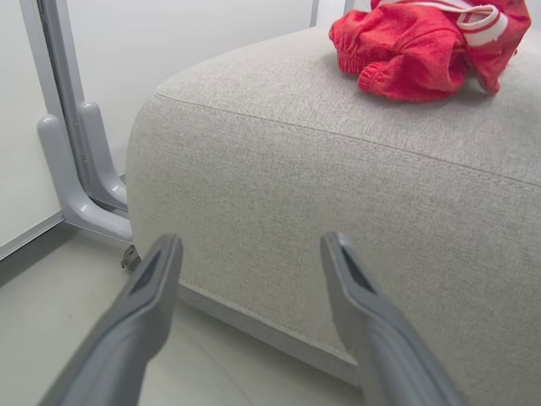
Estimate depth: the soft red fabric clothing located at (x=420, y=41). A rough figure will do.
approx. 27 centimeters
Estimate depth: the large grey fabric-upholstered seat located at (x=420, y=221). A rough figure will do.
approx. 28 centimeters
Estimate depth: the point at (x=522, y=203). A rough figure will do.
approx. 25 centimeters
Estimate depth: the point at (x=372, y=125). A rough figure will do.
approx. 30 centimeters
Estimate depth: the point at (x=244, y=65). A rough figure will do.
approx. 40 centimeters
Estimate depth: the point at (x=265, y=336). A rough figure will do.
approx. 44 centimeters
